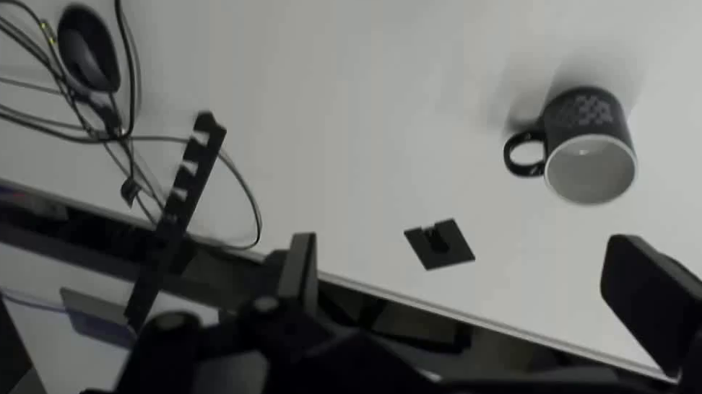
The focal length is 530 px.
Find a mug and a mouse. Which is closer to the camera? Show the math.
Mug: pixel (588, 166), depth ≈ 56.7 cm
Mouse: pixel (85, 40), depth ≈ 68.0 cm
Comparison: 56.7 < 68.0
Closer: mug
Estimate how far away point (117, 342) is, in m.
1.213
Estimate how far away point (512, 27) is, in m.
0.549
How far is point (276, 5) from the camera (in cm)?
60.7
